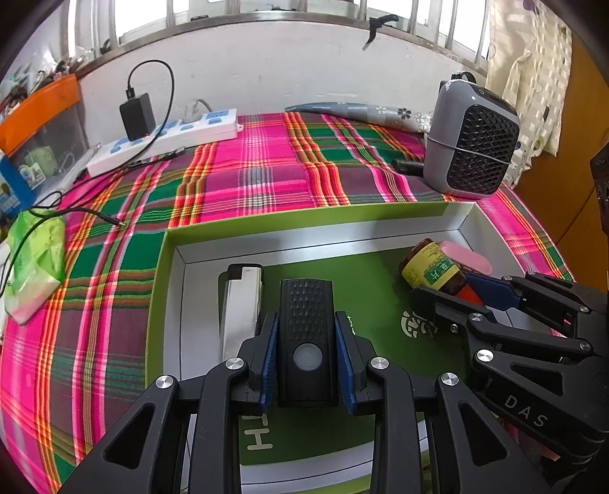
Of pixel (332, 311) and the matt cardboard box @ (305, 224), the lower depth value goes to pixel (332, 311).
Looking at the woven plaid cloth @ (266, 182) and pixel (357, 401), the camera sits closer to pixel (357, 401).
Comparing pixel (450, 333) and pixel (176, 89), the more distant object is pixel (176, 89).
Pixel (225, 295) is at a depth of 0.128 m.
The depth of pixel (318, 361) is 0.096 m.
